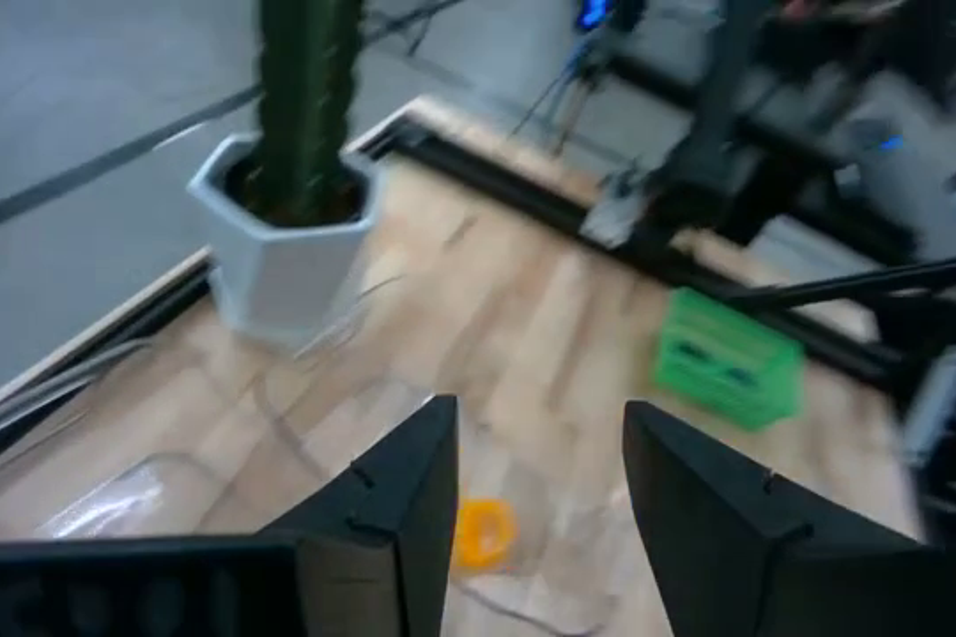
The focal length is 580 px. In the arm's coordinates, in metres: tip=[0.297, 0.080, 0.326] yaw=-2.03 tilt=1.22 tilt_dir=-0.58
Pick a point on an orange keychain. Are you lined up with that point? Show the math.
Orange keychain: pixel (482, 540)
Where the gripper would land, going straight down: below the picture
Offset right in the picture ≈ 0.072 m
Offset up in the picture ≈ 0.143 m
Picture right, in the arm's axes = (cos(yaw), sin(yaw)) = (cos(-2.03), sin(-2.03)) = (-0.443, -0.896)
Picture up, in the arm's axes = (-sin(yaw), cos(yaw)) = (0.896, -0.443)
Move = offset right × picture right + offset up × picture up = 0.072 × (-0.443, -0.896) + 0.143 × (0.896, -0.443) = (0.096, -0.128) m
Goal = tip + move = (0.297, 0.080) + (0.096, -0.128) = (0.393, -0.048) m
Length of the move = √(0.096² + (-0.128)²) = 0.160 m
Lined up (within 0.02 m)? 0.160 ≥ 0.02, so no
